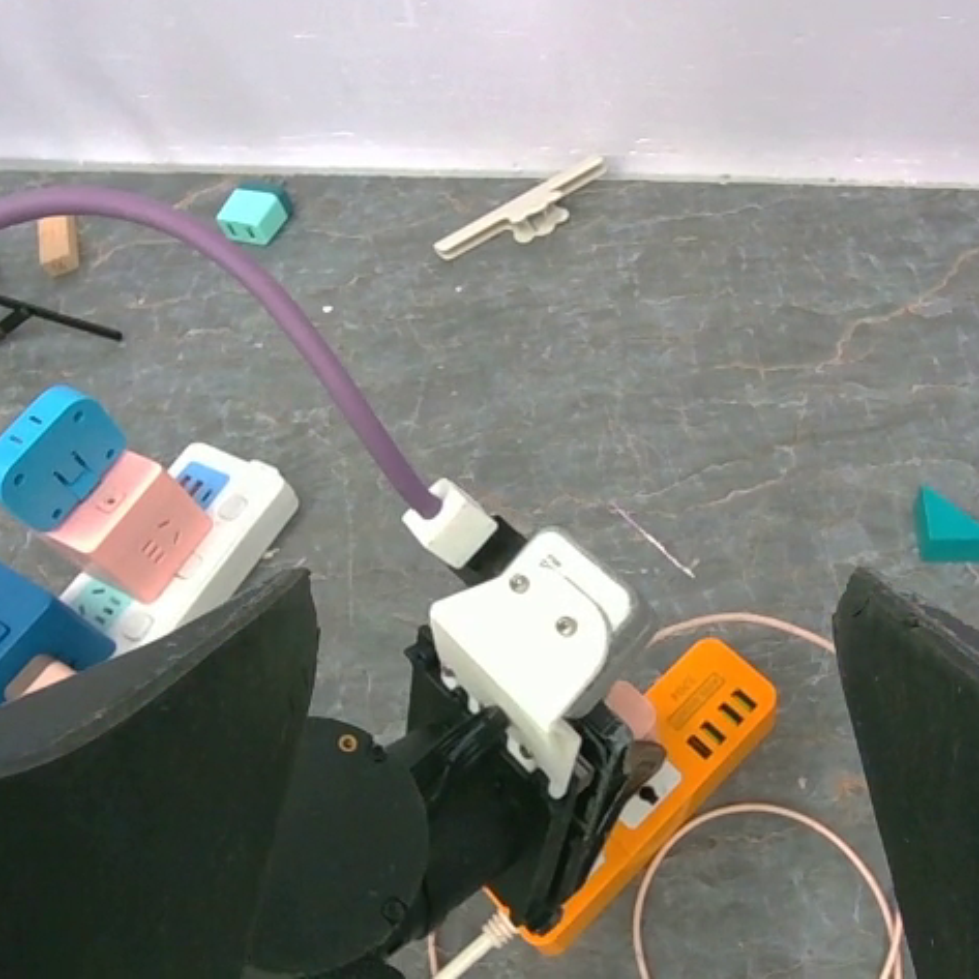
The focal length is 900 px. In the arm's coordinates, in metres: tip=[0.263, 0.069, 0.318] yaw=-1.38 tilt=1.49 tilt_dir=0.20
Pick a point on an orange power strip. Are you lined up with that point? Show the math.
Orange power strip: pixel (715, 698)
Where the gripper would land if it went straight down: (672, 906)
Error right in the picture: about 0.026 m
Error up in the picture: about 0.086 m
Picture right, in the arm's axes = (cos(yaw), sin(yaw)) = (cos(-1.38), sin(-1.38)) = (0.190, -0.982)
Picture up, in the arm's axes = (-sin(yaw), cos(yaw)) = (0.982, 0.190)
Move = error right * picture right + error up * picture up = 0.026 * (0.190, -0.982) + 0.086 * (0.982, 0.190) = (0.089, -0.009) m
Goal = tip + move = (0.263, 0.069) + (0.089, -0.009) = (0.352, 0.060) m
Length of the move = sqrt(0.089^2 + (-0.009)^2) = 0.089 m
Lined up (within 0.02 m)? 0.089 >= 0.02, so no
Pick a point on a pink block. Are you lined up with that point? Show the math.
Pink block: pixel (129, 535)
Where the gripper would land if it went straight down: (672, 906)
Error right in the picture: about -0.269 m
Error up in the picture: about 0.171 m
Picture right, in the arm's axes = (cos(yaw), sin(yaw)) = (cos(-1.38), sin(-1.38)) = (0.190, -0.982)
Picture up, in the arm's axes = (-sin(yaw), cos(yaw)) = (0.982, 0.190)
Move = error right * picture right + error up * picture up = -0.269 * (0.190, -0.982) + 0.171 * (0.982, 0.190) = (0.117, 0.297) m
Goal = tip + move = (0.263, 0.069) + (0.117, 0.297) = (0.380, 0.366) m
Length of the move = sqrt(0.117^2 + 0.297^2) = 0.319 m
Lined up (within 0.02 m)? 0.319 >= 0.02, so no
